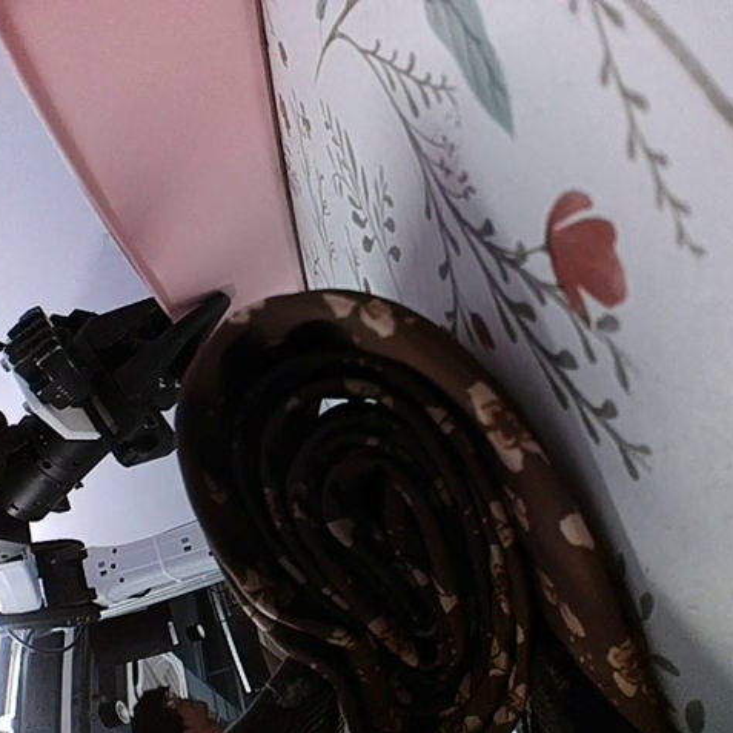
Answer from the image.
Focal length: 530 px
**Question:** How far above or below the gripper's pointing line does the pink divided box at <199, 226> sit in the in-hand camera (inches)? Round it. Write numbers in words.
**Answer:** Up two inches

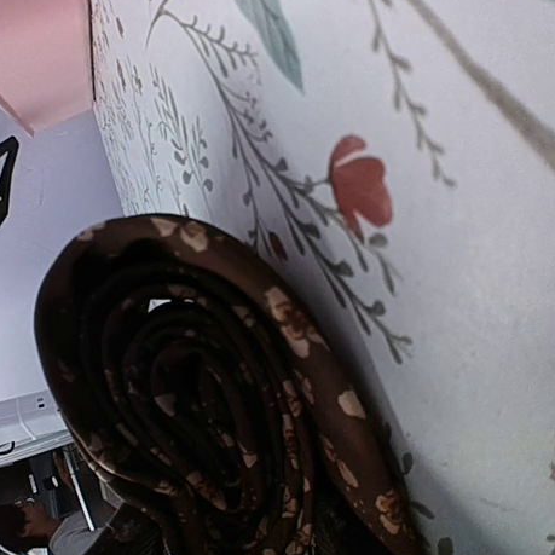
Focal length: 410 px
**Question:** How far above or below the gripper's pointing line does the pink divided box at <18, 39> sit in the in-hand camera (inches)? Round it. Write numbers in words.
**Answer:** Up five inches

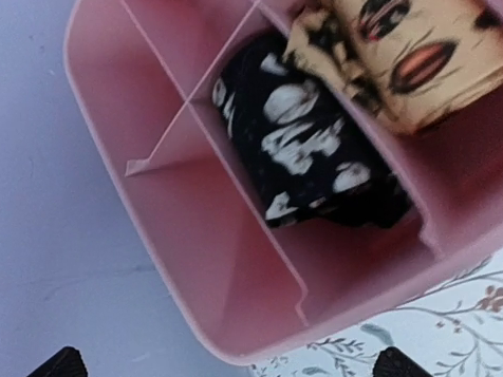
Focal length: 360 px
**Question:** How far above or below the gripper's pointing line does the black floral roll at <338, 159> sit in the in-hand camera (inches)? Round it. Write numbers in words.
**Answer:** Up two inches

